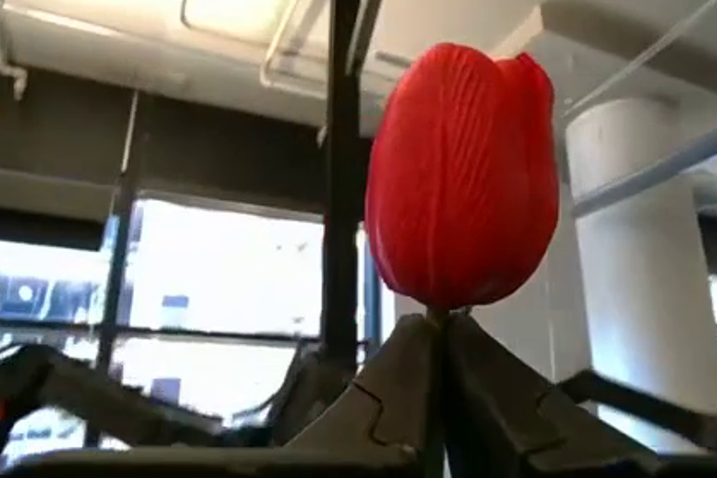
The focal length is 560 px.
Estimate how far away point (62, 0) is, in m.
2.656
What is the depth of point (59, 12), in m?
2.728
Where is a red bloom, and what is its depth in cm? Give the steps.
Pixel: (461, 175)
Endpoints: (368, 177), (557, 177)
Size in pixels = 557 - 368 = 189 px
Actual size ≈ 3.5 cm
Distance from the camera = focal length × actual size / size in pixels = 560 × 3.5 / 189 = 10.4 cm
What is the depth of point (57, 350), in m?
0.481
